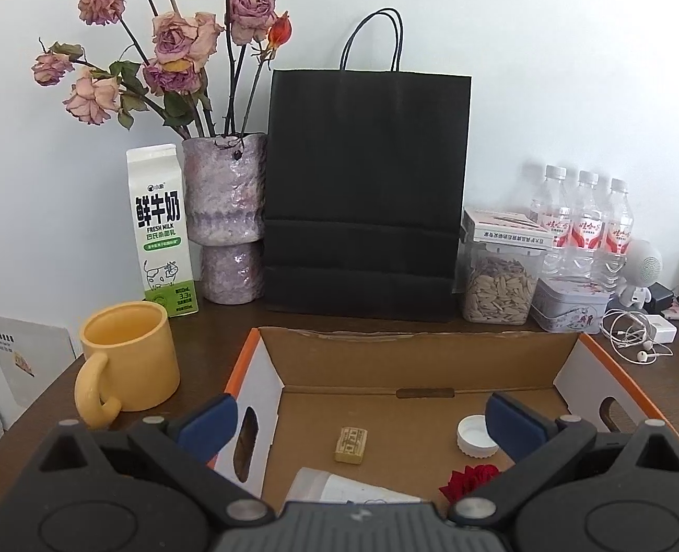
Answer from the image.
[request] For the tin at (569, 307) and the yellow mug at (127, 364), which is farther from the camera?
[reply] The tin.
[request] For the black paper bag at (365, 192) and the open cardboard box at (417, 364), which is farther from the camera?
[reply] The black paper bag.
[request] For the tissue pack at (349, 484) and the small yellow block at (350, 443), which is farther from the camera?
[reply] The small yellow block.
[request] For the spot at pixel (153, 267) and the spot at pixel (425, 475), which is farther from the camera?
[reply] The spot at pixel (153, 267).
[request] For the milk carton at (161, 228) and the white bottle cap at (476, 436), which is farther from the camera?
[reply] The milk carton.
